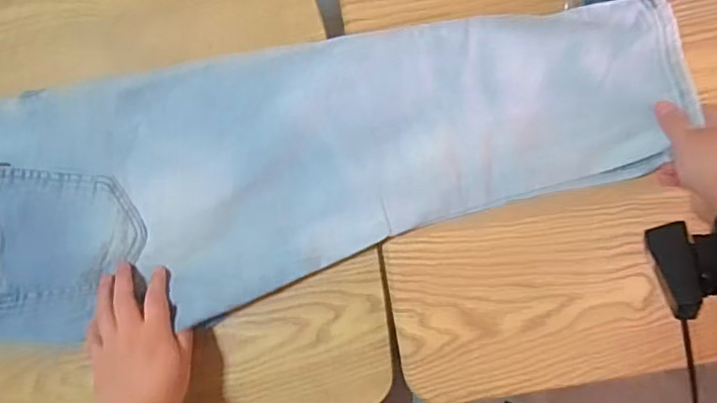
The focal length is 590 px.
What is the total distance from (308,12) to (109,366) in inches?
14.33

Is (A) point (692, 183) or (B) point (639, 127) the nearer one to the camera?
(A) point (692, 183)

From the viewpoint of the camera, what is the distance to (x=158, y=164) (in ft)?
1.78

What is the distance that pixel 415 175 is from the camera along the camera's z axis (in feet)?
1.75

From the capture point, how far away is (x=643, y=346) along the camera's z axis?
1.777 ft

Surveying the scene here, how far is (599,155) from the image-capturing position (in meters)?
0.53

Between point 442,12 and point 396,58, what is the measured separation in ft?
0.22

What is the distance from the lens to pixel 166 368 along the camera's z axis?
484 mm

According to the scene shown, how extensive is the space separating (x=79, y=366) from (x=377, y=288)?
11.63 inches

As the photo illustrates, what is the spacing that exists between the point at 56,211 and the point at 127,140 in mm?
93

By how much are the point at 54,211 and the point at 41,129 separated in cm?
7.5

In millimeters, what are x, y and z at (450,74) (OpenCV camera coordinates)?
(83, -113, 537)

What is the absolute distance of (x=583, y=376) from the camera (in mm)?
546

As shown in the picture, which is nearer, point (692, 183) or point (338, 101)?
point (692, 183)

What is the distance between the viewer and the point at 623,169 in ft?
1.75

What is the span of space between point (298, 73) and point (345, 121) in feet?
0.20

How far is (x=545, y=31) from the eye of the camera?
53.4 cm

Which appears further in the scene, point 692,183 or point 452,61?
point 452,61

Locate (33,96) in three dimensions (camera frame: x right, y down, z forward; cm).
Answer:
(-29.2, -9.3, 53.5)

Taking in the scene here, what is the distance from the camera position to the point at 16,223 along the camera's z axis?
1.745ft

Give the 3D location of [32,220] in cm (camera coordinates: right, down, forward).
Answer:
(-29.8, 1.8, 53.6)
